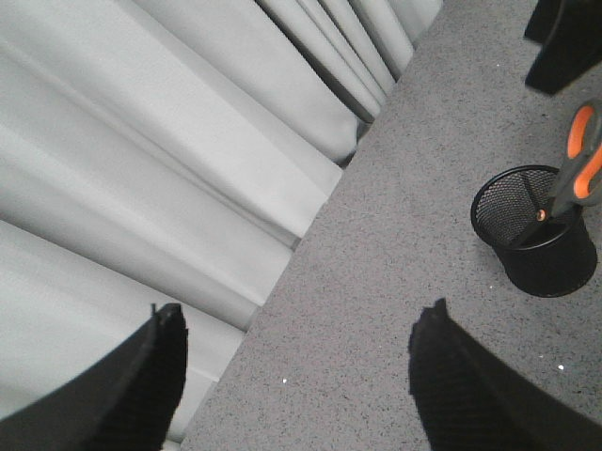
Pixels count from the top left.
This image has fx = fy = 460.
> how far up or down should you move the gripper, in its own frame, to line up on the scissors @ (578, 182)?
Go 1.4 in down.
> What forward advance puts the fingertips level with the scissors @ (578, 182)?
About 9.3 in along the axis.
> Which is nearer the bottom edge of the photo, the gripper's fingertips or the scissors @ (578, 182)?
The gripper's fingertips are nearer the bottom of the photo than the scissors @ (578, 182).
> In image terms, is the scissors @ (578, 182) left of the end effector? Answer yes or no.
no
